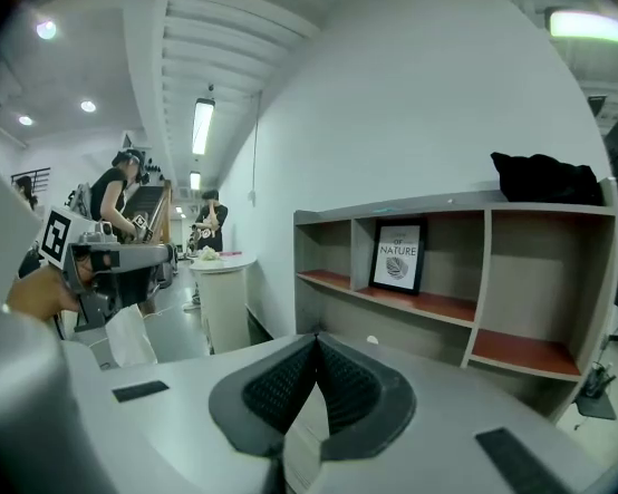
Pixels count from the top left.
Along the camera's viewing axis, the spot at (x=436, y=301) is 32.9 centimeters out.
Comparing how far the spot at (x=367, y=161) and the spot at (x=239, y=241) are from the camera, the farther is the spot at (x=239, y=241).
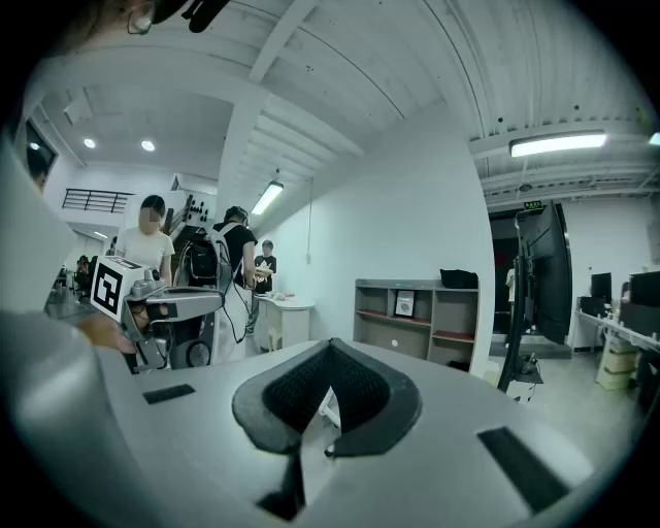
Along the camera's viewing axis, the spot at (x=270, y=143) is 151.9 centimeters out.
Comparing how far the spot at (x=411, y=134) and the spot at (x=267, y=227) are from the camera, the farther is the spot at (x=267, y=227).
